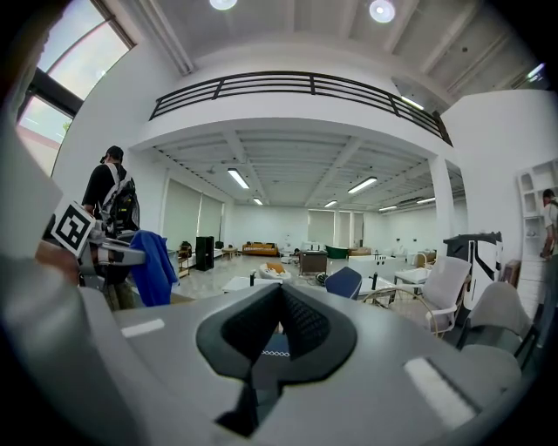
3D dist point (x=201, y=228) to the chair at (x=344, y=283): 5.00 meters
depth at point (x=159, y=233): 2.55 meters
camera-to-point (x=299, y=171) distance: 3.27 meters
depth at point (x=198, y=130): 1.43 meters
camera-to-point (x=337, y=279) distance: 1.01 meters
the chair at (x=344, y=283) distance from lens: 0.90 meters
